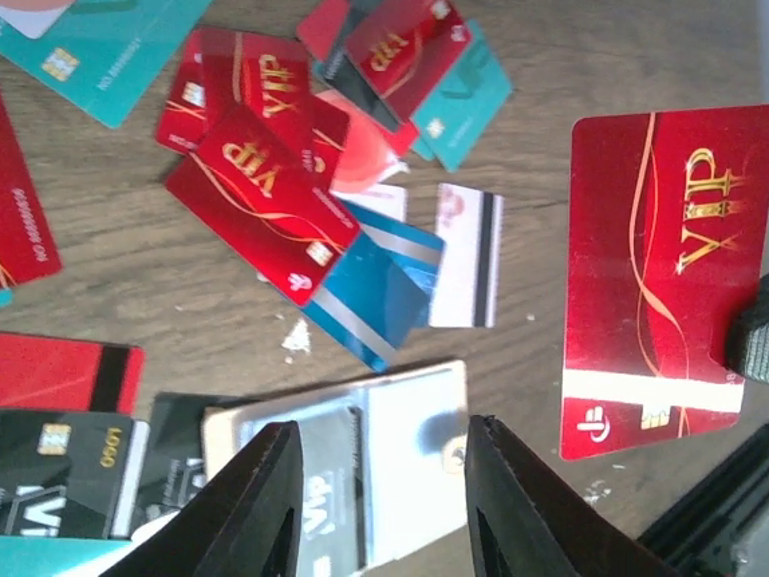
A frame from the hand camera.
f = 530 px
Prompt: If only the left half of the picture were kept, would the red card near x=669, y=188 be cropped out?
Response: Yes

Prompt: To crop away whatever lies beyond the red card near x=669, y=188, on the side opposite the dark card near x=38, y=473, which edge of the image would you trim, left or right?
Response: Right

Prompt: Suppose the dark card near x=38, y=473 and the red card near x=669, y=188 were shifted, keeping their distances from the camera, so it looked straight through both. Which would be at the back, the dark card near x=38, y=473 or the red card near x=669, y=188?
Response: The dark card

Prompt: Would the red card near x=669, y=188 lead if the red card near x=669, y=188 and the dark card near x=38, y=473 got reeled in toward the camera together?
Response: Yes

